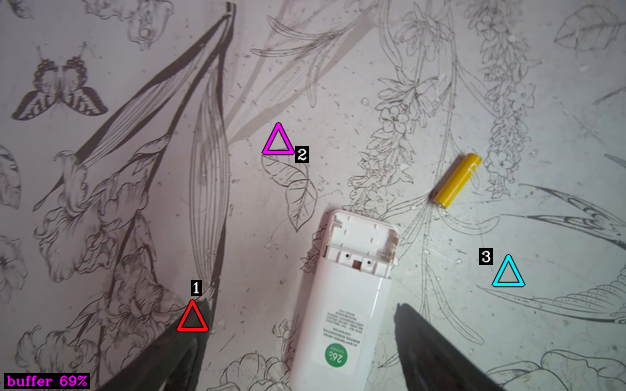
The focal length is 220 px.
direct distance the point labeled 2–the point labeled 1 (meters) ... 0.13
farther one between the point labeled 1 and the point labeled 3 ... point labeled 3
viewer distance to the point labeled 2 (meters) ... 0.18
